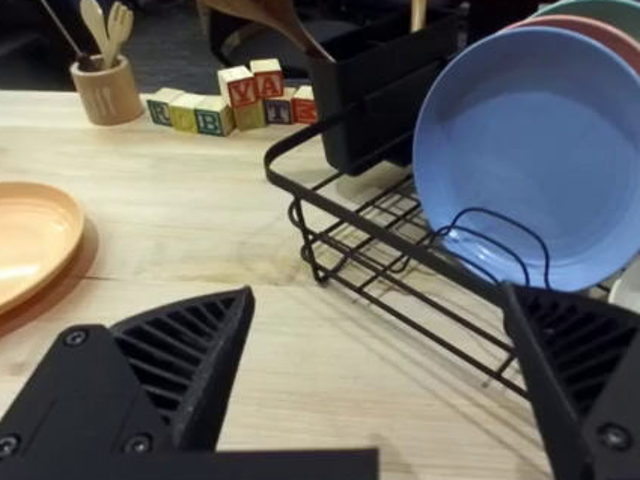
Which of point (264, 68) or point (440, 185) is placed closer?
point (440, 185)

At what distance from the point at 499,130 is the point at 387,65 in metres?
0.11

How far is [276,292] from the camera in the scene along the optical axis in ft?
1.34

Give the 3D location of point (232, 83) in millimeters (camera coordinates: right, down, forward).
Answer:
(-87, -158, 566)

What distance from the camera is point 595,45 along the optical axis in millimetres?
302

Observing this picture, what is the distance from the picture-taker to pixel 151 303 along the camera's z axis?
41.1cm

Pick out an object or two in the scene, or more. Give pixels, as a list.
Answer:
- rack (378, 238)

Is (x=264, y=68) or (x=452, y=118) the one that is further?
(x=264, y=68)

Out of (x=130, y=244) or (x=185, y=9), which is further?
(x=185, y=9)

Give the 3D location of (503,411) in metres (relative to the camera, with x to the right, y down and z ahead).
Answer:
(0.109, 0.102, 0.318)

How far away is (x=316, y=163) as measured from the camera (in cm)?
54.7

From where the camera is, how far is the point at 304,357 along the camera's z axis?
361 millimetres

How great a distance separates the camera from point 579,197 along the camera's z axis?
34.9cm

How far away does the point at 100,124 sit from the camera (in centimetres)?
63.2

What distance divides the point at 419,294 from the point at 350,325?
0.05 metres

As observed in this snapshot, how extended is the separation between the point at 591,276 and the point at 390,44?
0.752ft

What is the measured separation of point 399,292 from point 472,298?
2.06 inches

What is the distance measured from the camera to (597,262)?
34.3cm
